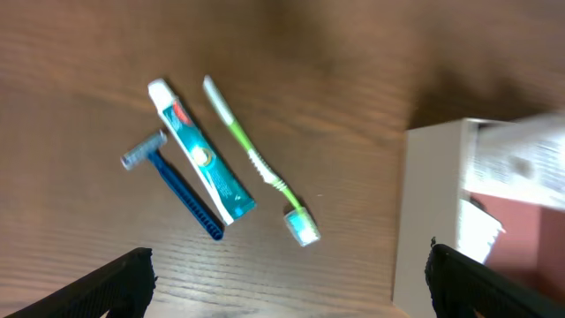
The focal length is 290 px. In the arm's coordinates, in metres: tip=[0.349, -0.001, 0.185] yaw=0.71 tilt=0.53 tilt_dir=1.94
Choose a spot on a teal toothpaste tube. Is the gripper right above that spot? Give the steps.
Teal toothpaste tube: pixel (234, 202)
Going straight down, the gripper lands at: (244, 200)
Error right in the image ~ -0.010 m
Error up in the image ~ -0.002 m
Image right, in the arm's axes = (cos(yaw), sin(yaw)) = (cos(0.71), sin(0.71)) = (0.758, 0.652)
Image up, in the arm's axes = (-sin(yaw), cos(yaw)) = (-0.652, 0.758)
Move = error right * image right + error up * image up = -0.010 * (0.758, 0.652) + (-0.002) * (-0.652, 0.758) = (-0.006, -0.008) m
Goal = tip + move = (0.349, -0.001) + (-0.006, -0.008) = (0.343, -0.009) m
Length of the move = sqrt((-0.006)**2 + (-0.008)**2) = 0.010 m
Lined up (within 0.02 m)? 0.010 < 0.02, so yes
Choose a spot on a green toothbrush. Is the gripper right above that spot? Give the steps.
Green toothbrush: pixel (301, 224)
Going straight down, the gripper lands at: (244, 200)
Error right in the image ~ 0.059 m
Error up in the image ~ -0.024 m
Image right, in the arm's axes = (cos(yaw), sin(yaw)) = (cos(0.71), sin(0.71)) = (0.758, 0.652)
Image up, in the arm's axes = (-sin(yaw), cos(yaw)) = (-0.652, 0.758)
Move = error right * image right + error up * image up = 0.059 * (0.758, 0.652) + (-0.024) * (-0.652, 0.758) = (0.060, 0.020) m
Goal = tip + move = (0.349, -0.001) + (0.060, 0.020) = (0.409, 0.019) m
Length of the move = sqrt(0.060**2 + 0.020**2) = 0.063 m
Lined up (within 0.02 m)? 0.063 >= 0.02, so no
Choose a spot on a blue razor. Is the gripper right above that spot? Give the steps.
Blue razor: pixel (146, 150)
Going straight down, the gripper lands at: (244, 200)
Error right in the image ~ -0.095 m
Error up in the image ~ 0.049 m
Image right, in the arm's axes = (cos(yaw), sin(yaw)) = (cos(0.71), sin(0.71)) = (0.758, 0.652)
Image up, in the arm's axes = (-sin(yaw), cos(yaw)) = (-0.652, 0.758)
Move = error right * image right + error up * image up = -0.095 * (0.758, 0.652) + 0.049 * (-0.652, 0.758) = (-0.104, -0.025) m
Goal = tip + move = (0.349, -0.001) + (-0.104, -0.025) = (0.245, -0.026) m
Length of the move = sqrt((-0.104)**2 + (-0.025)**2) = 0.107 m
Lined up (within 0.02 m)? 0.107 >= 0.02, so no
